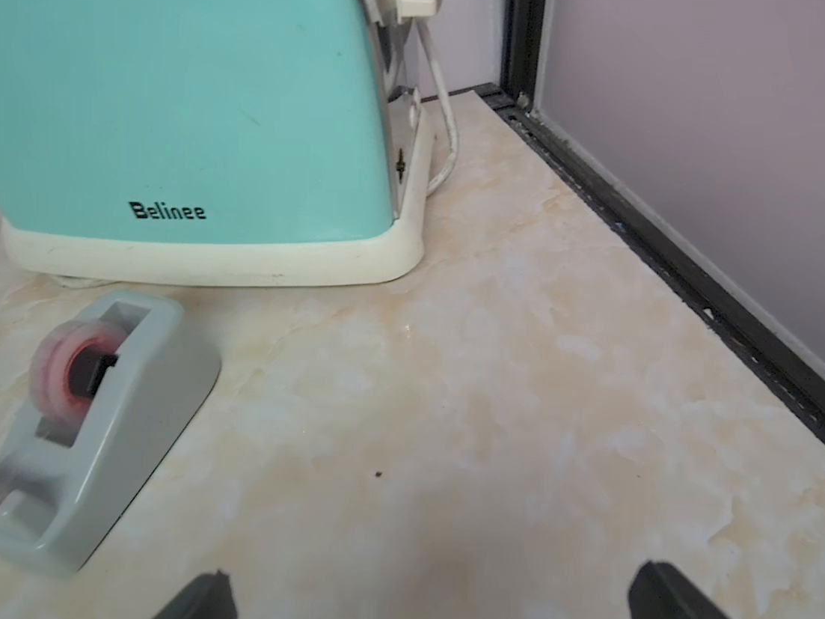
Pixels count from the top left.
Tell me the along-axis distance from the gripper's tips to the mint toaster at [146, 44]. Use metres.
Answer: 0.199 metres.
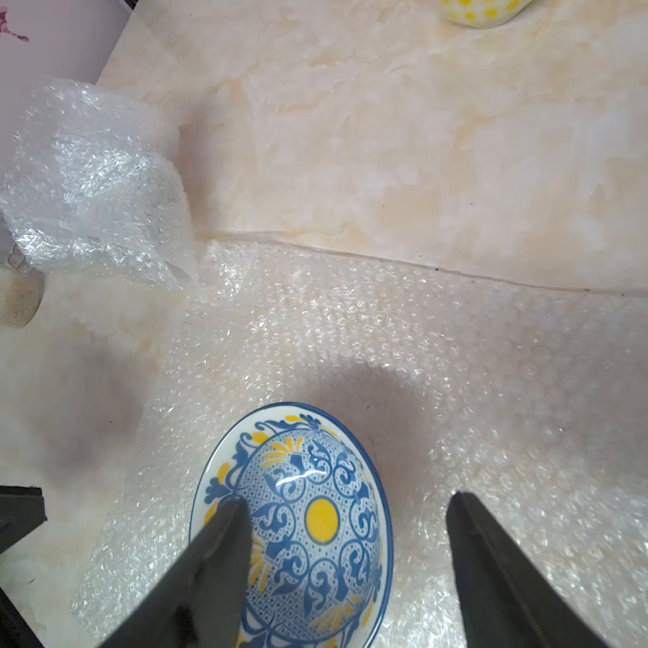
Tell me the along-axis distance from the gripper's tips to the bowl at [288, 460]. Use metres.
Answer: 0.103 metres.
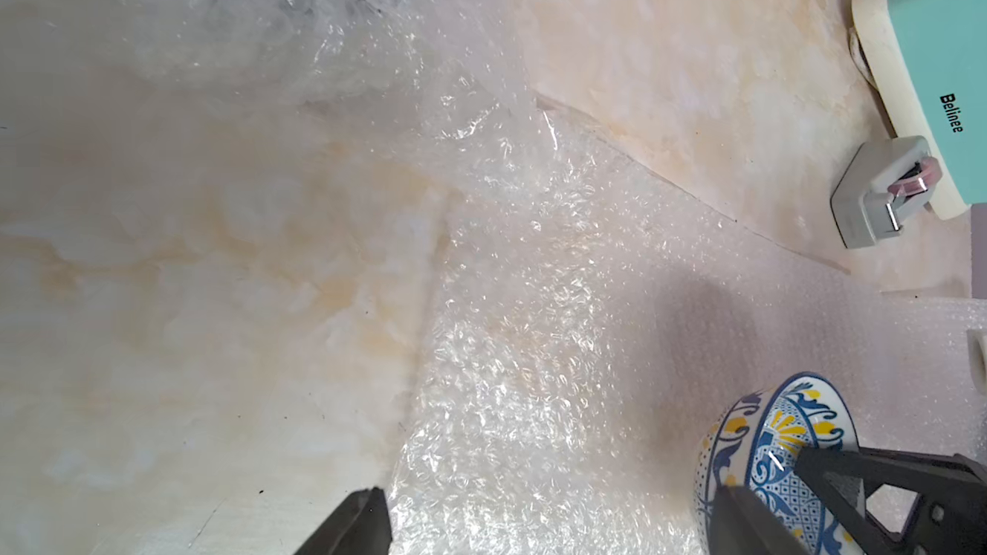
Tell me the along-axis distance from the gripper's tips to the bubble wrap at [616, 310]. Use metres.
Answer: 0.173 metres.
